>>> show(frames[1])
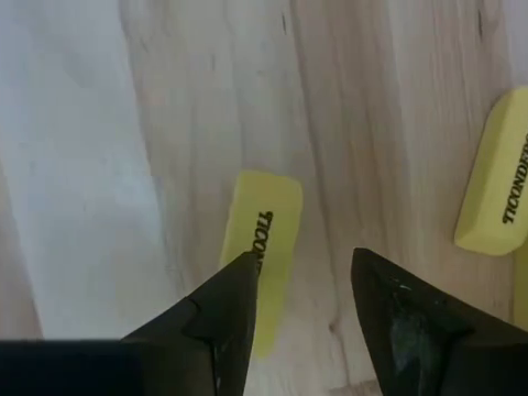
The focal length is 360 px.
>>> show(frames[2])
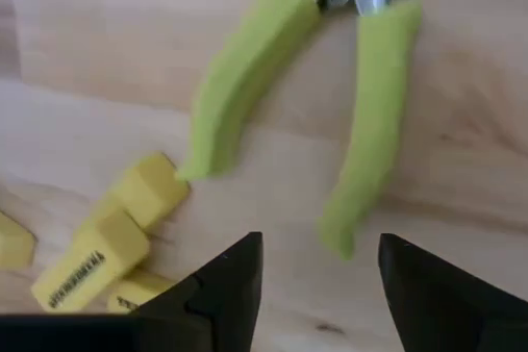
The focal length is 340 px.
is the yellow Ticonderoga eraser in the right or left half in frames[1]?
Right.
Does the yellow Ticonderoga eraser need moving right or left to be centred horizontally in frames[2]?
Right.
